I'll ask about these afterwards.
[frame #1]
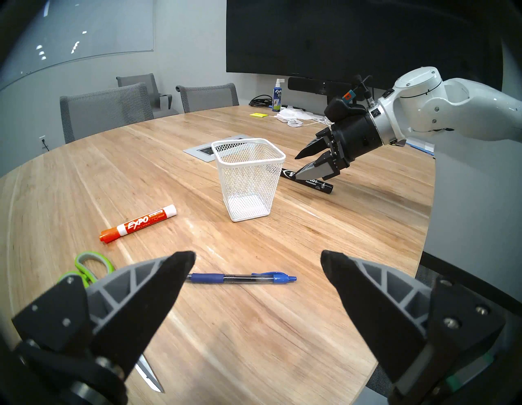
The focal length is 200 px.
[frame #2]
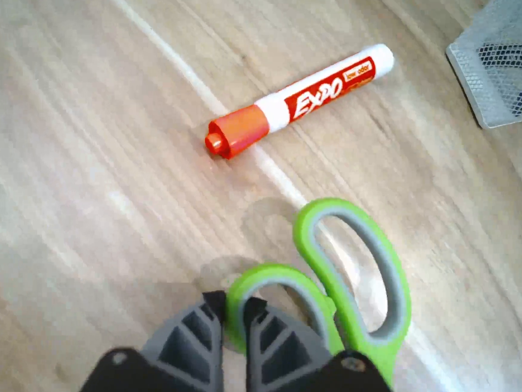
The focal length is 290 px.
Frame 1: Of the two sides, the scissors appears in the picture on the left.
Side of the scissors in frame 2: right.
